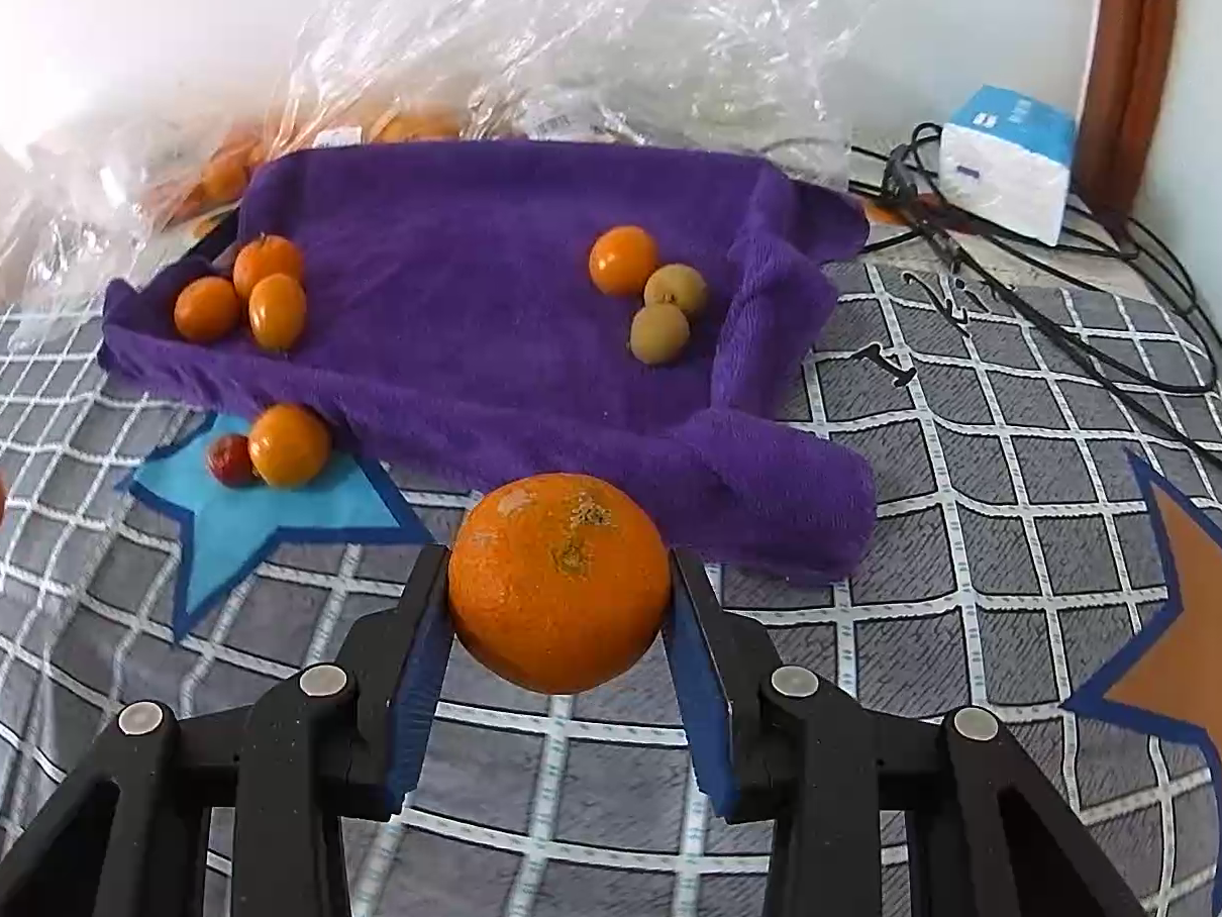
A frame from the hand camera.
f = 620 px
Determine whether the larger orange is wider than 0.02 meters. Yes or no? Yes
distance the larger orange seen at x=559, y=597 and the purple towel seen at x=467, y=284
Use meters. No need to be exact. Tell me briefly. roughly 0.24 meters
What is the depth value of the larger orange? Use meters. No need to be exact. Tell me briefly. Approximately 0.10 meters.
